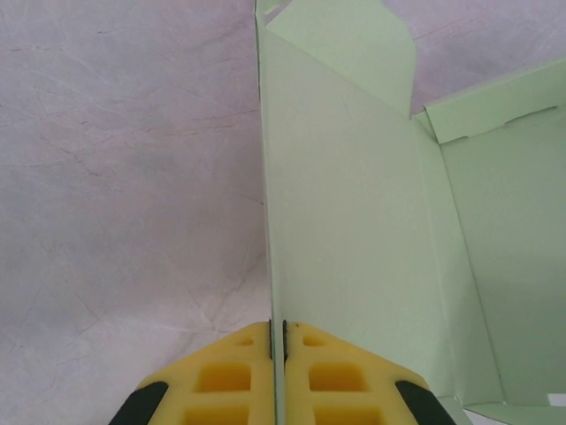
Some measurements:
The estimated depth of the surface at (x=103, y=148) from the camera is 181 millimetres.
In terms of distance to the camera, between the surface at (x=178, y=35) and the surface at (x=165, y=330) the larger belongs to the surface at (x=178, y=35).
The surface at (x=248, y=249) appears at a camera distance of 182 millimetres.
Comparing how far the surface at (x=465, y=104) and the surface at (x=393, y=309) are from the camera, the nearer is the surface at (x=393, y=309).
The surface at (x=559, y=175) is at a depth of 176 millimetres.
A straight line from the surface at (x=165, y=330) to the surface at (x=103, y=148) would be 99 millimetres long.
